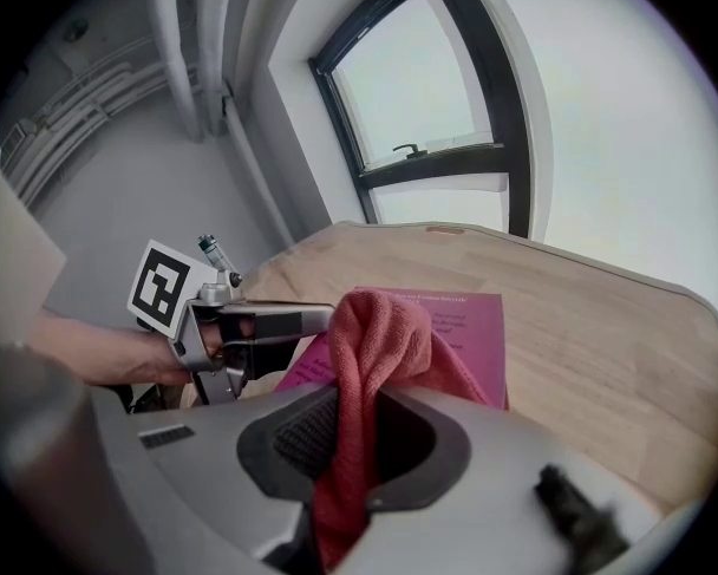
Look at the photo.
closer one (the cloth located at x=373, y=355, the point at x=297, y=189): the cloth located at x=373, y=355
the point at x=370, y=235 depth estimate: 23 inches
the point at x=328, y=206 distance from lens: 41 inches
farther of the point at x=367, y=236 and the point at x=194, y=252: the point at x=194, y=252
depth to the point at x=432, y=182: 30 inches
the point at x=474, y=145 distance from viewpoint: 20 inches
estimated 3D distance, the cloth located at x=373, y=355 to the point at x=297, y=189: 58 inches
